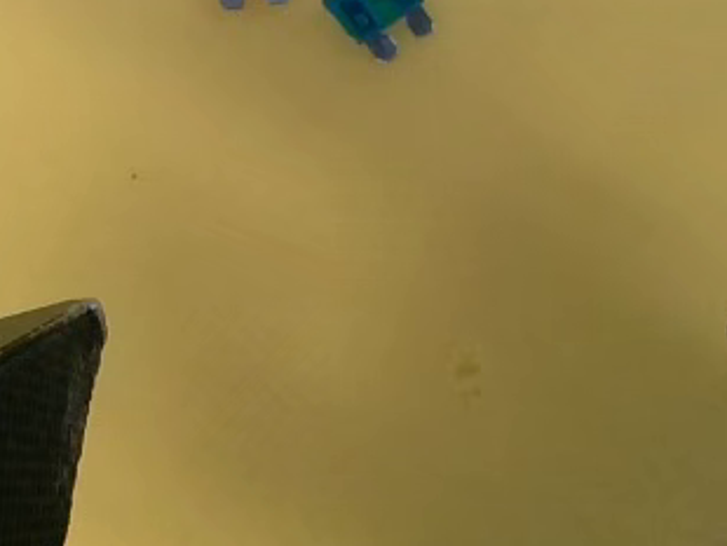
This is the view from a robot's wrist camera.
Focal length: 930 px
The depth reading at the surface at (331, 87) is eight inches.
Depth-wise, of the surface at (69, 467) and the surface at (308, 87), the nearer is the surface at (69, 467).
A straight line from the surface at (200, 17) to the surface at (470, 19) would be two inches long.
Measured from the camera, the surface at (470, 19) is eight inches away.
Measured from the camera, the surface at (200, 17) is eight inches away.
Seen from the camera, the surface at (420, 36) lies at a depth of eight inches.
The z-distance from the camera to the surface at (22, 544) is three inches.
